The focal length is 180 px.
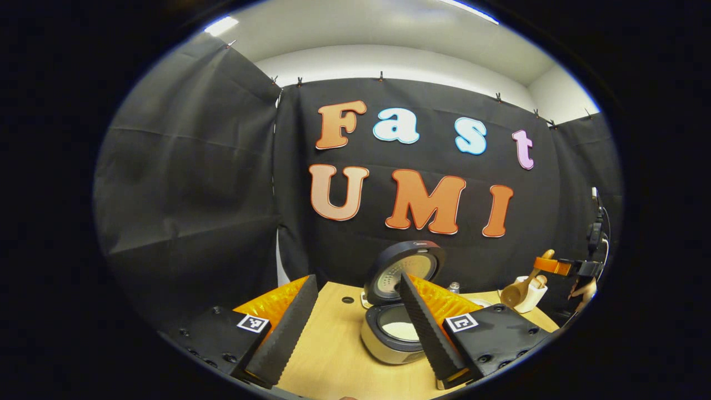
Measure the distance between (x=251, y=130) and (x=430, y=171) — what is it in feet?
3.083

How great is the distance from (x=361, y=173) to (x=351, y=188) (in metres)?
0.097

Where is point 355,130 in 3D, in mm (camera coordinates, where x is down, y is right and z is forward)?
(-423, -4, 855)

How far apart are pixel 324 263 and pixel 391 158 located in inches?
30.38

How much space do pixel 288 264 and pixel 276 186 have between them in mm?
556

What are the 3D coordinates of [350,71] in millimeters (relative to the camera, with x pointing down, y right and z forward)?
(-962, -37, 849)

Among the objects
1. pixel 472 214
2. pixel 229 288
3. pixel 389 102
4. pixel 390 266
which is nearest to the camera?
pixel 390 266

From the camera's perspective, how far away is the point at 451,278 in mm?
776

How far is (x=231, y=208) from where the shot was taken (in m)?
0.653

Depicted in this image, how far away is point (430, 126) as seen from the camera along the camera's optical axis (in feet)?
2.534

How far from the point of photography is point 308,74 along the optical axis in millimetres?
896

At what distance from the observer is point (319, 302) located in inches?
25.92

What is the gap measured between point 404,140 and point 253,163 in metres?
0.783

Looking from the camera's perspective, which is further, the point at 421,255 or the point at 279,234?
the point at 279,234

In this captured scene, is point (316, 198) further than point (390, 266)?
Yes

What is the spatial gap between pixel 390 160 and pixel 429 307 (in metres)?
0.805

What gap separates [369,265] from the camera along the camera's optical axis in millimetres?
887

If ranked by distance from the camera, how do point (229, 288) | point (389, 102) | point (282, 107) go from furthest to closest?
1. point (282, 107)
2. point (389, 102)
3. point (229, 288)

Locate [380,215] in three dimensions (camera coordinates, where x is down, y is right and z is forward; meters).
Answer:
(0.070, 0.117, 0.847)

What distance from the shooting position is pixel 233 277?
2.026ft

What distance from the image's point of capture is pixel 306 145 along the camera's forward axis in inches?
36.59

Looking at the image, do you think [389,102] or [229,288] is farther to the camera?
[389,102]

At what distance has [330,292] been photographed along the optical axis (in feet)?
2.522
